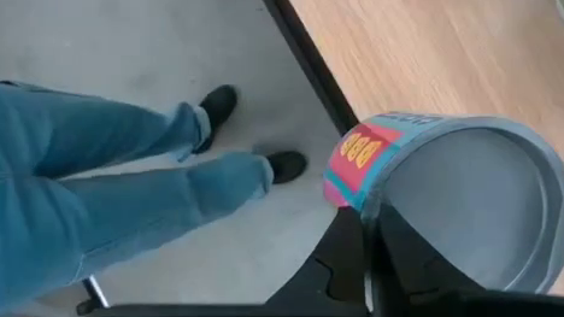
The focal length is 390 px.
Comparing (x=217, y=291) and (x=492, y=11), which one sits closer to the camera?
(x=492, y=11)

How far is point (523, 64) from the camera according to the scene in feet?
0.579

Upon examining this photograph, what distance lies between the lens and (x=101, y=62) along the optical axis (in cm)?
140.8

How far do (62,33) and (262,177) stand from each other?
96.1 centimetres

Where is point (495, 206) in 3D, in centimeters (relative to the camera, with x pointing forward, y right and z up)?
(11.8, 6.8, -1.5)

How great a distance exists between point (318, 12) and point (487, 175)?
13.6 cm

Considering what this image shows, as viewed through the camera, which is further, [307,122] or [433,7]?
[307,122]

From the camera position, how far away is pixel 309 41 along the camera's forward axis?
0.224 m

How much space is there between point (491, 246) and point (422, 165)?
0.037 meters

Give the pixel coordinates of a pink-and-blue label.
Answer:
(358,157)

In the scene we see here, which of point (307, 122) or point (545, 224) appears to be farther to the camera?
point (307, 122)

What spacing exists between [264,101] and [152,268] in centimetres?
75.5

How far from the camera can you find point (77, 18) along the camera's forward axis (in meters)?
1.426

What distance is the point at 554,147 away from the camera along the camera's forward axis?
17.6 centimetres

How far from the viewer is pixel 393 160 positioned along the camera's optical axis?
0.102 meters

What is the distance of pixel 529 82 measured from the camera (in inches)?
6.94

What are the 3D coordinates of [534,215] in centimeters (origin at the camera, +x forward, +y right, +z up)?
(11.7, 8.1, -1.8)

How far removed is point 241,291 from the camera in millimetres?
1317
